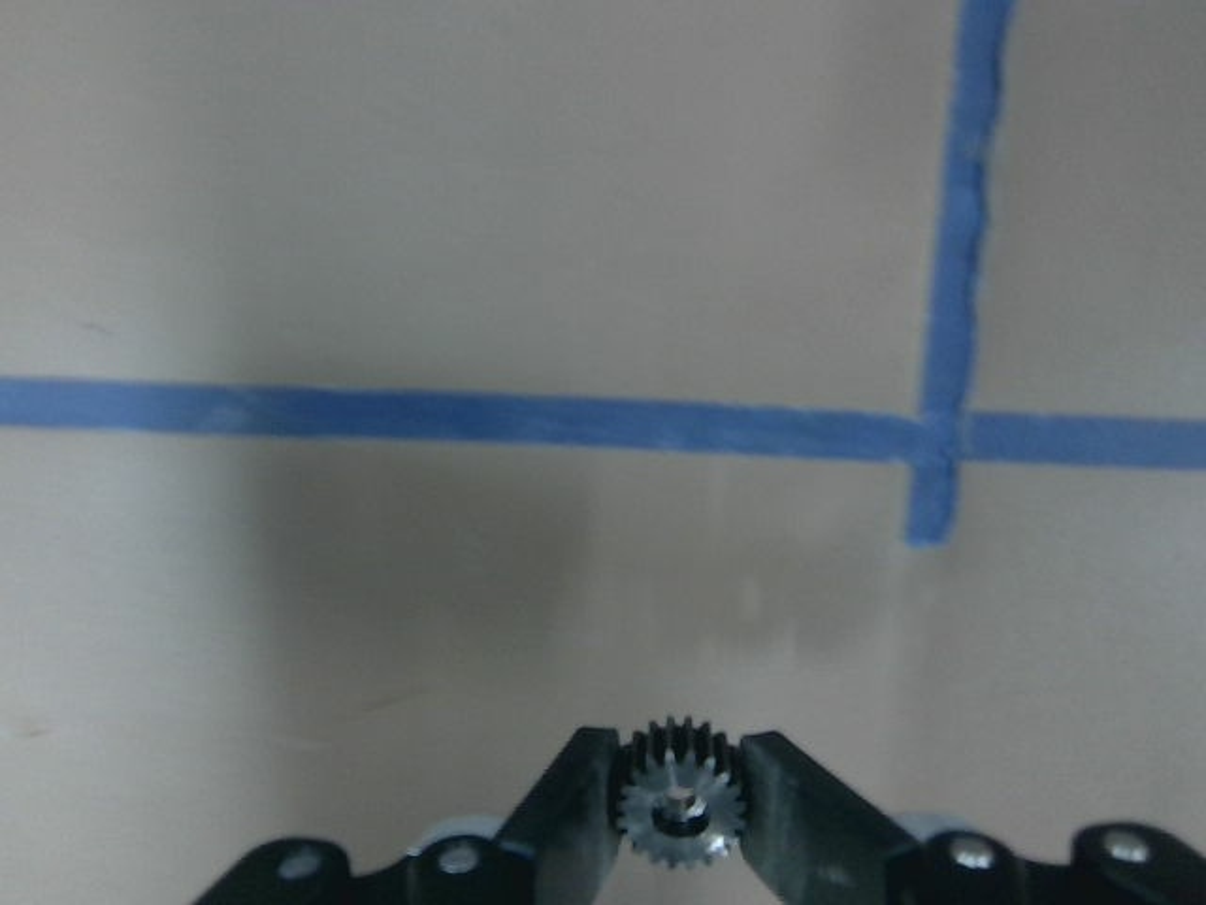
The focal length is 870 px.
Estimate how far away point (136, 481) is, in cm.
17.7
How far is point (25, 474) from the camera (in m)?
0.177
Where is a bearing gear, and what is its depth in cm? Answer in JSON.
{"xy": [681, 806], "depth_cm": 14.0}
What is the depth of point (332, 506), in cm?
17.7
